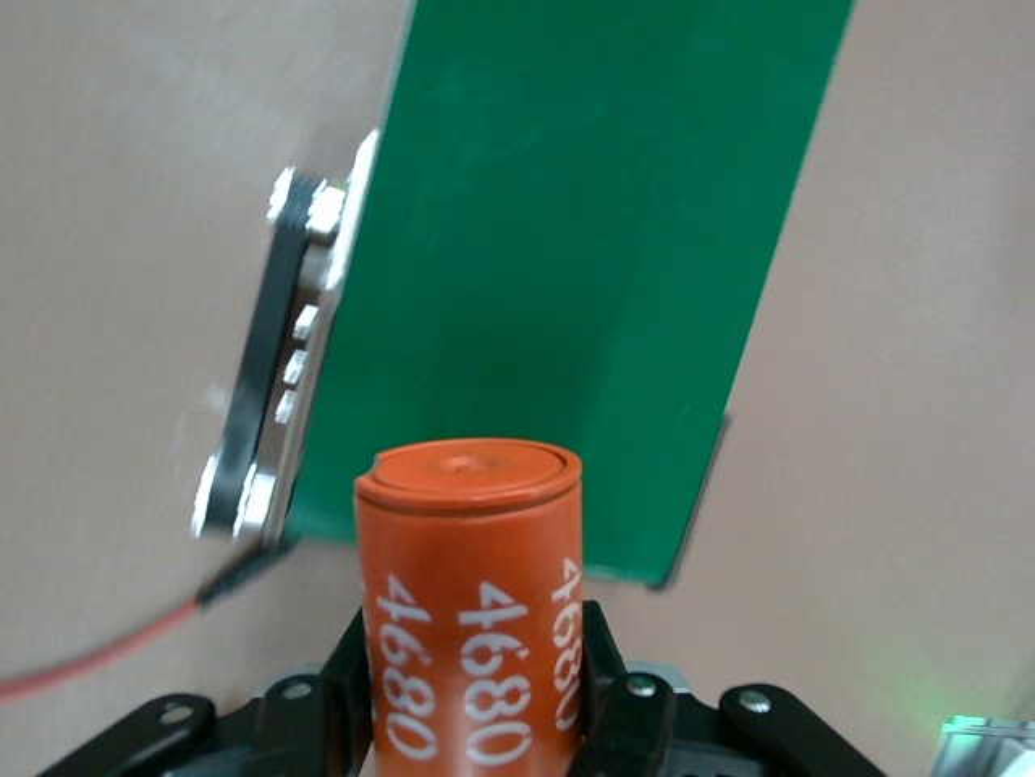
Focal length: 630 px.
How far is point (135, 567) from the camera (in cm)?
26.1
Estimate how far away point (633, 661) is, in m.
0.34
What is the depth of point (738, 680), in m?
0.37
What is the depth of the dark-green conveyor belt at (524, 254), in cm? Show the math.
Real size ≈ 14.3 cm
Opposite edges: (365, 214), (752, 313)
Apparent size = sqrt((752 - 365)^2 + (313 - 214)^2) = 399 px
Distance from the camera = focal length * real size / apparent size = 630 * 14.3 / 399 = 22.6 cm
